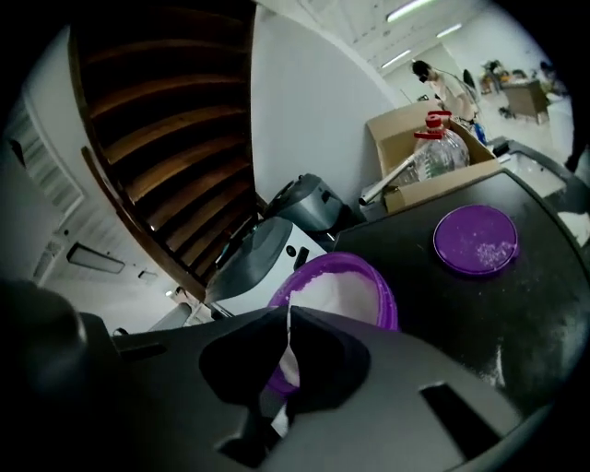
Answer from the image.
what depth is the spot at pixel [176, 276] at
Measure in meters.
Depth: 1.124 metres.
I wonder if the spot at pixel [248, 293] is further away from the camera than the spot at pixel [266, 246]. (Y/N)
N
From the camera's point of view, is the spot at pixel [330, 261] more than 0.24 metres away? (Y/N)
N
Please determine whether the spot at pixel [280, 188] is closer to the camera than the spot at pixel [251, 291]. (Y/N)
N
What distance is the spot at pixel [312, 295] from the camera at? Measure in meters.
The spot at pixel [312, 295] sits about 0.188 metres away.
